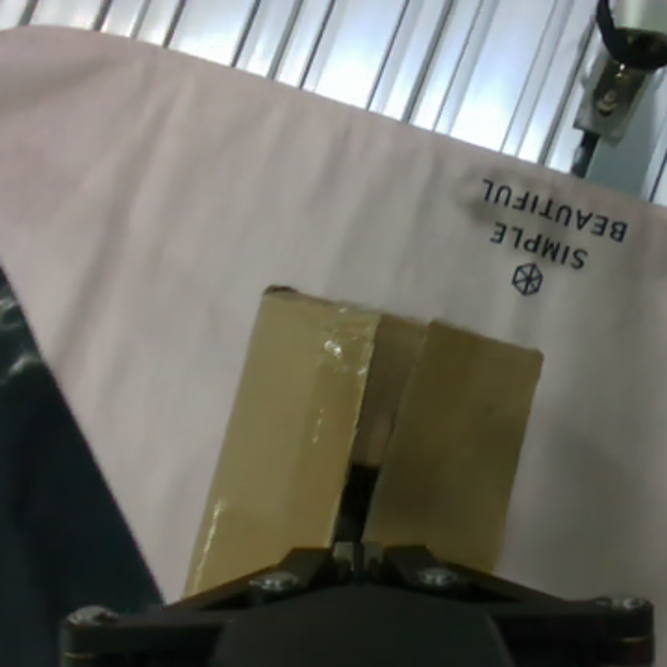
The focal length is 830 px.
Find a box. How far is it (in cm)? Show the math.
Pixel: (386, 397)
Edge pixels: (224, 438), (506, 500)
Size in pixels = √((506 - 224)² + (500 - 438)²) = 289 px
True size ≈ 10.6 cm
Distance from the camera = focal length · true size / size in pixels = 830 · 10.6 / 289 = 30.4 cm
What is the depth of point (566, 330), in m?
0.459
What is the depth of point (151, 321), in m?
0.457
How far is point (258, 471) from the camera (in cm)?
30.5
